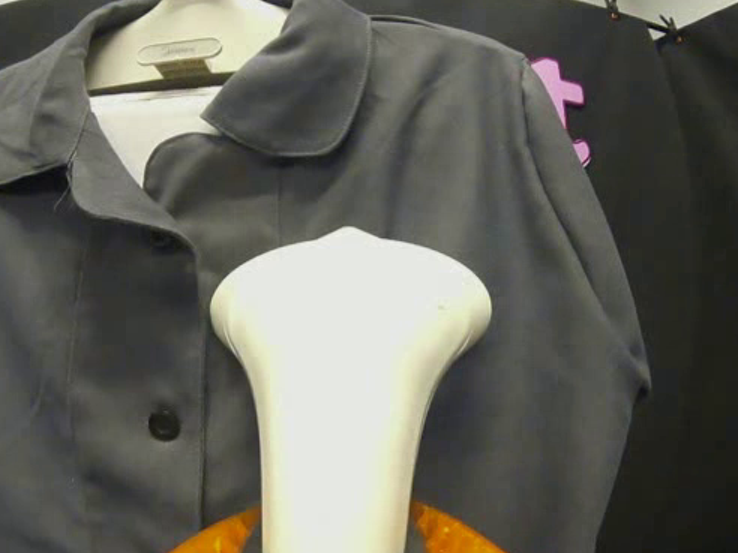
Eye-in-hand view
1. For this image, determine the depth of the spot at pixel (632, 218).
~90.7 cm
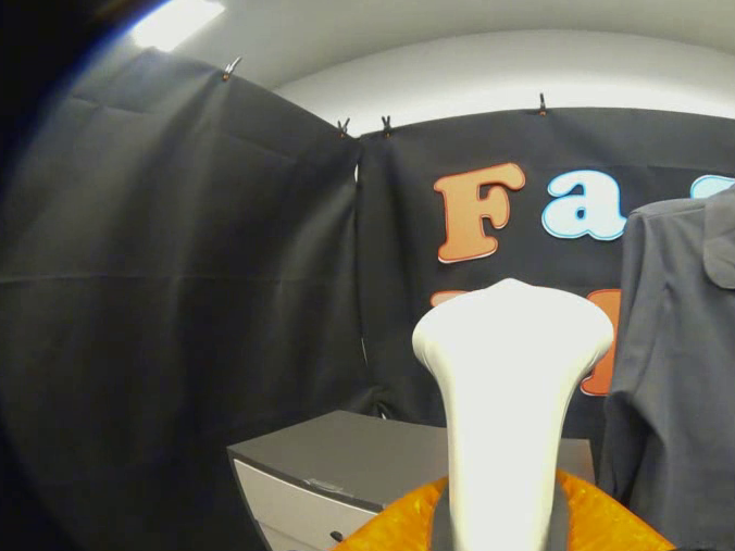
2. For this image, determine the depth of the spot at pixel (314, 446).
~54.9 cm
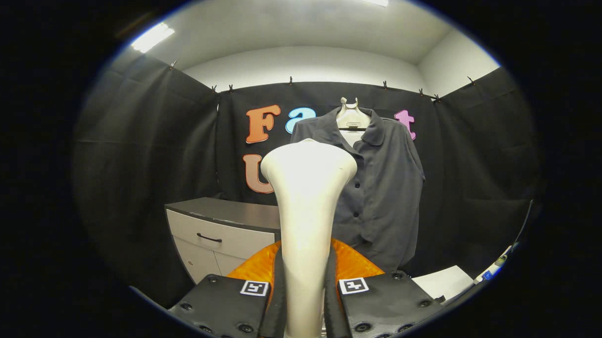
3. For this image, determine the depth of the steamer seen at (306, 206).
~12.3 cm
